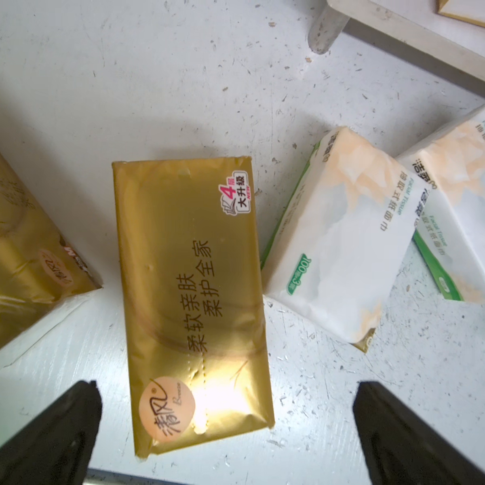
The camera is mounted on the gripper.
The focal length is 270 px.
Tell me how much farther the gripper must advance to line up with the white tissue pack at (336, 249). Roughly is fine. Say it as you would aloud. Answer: Ten centimetres.
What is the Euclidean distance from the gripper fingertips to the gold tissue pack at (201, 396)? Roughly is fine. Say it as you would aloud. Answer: Six centimetres.
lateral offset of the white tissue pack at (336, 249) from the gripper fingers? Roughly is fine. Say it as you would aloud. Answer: Seven centimetres to the right.
